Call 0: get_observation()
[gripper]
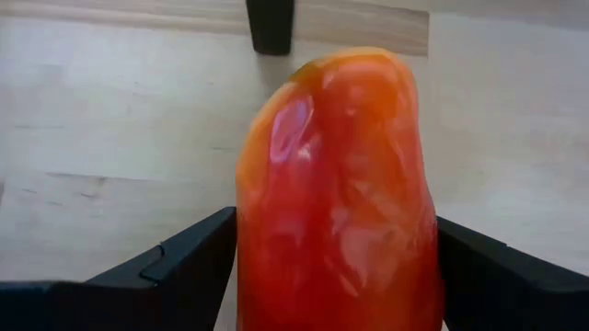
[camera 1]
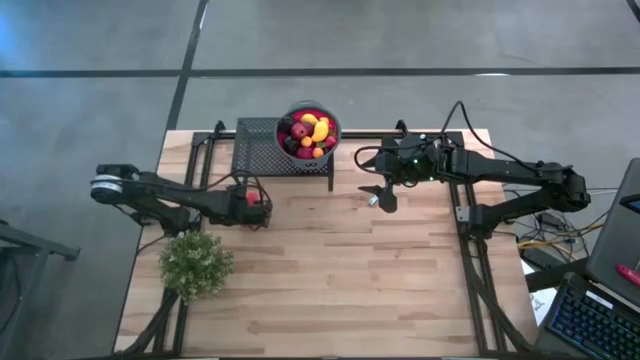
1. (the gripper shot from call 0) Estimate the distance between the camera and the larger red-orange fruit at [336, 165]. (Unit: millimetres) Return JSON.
{"result_mm": 72}
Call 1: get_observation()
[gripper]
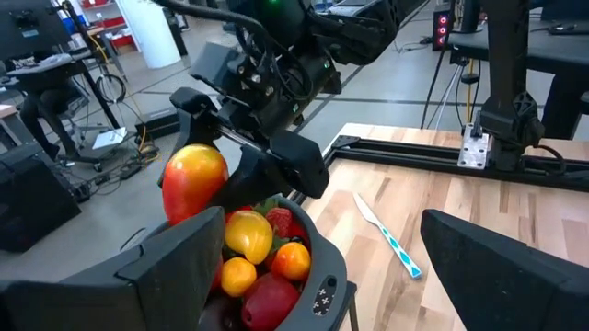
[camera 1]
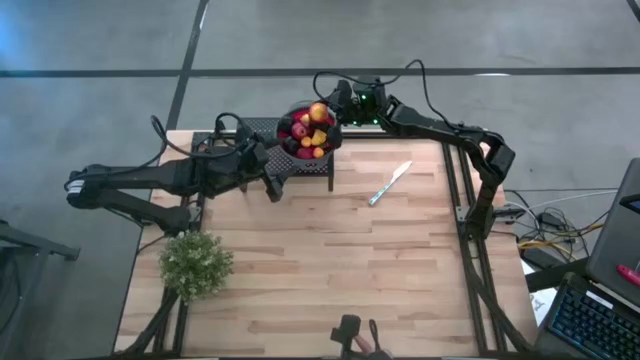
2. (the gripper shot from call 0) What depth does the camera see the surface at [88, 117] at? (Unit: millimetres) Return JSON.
{"result_mm": 119}
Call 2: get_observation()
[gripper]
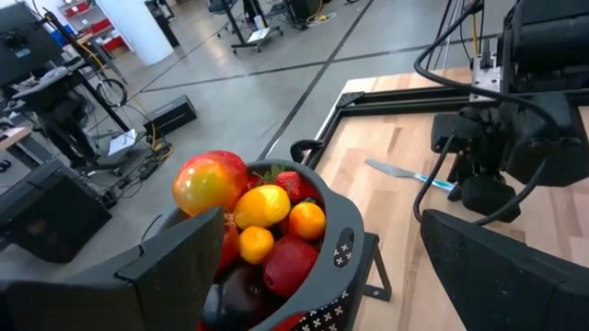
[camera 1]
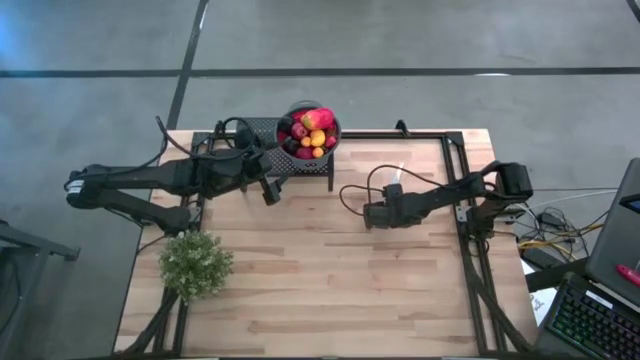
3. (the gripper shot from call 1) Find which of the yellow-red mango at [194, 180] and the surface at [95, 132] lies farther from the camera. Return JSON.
{"result": "surface at [95, 132]"}
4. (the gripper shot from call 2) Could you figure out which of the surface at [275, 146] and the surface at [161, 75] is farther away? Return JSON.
{"result": "surface at [161, 75]"}
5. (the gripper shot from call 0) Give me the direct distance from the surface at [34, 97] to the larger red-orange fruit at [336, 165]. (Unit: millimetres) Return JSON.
{"result_mm": 127}
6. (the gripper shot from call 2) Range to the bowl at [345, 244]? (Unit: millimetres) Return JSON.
{"result_mm": 223}
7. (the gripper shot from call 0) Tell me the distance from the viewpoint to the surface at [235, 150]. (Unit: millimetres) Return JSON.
{"result_mm": 123}
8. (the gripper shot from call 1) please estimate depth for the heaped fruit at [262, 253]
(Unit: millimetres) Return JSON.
{"result_mm": 257}
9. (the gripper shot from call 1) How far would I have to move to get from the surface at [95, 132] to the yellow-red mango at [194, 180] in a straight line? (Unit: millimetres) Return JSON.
{"result_mm": 3644}
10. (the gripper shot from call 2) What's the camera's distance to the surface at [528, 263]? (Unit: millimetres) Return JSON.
{"result_mm": 65}
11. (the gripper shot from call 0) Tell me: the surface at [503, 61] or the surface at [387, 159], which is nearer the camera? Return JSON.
{"result": "surface at [387, 159]"}
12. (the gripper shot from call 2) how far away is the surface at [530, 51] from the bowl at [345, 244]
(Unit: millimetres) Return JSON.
{"result_mm": 259}
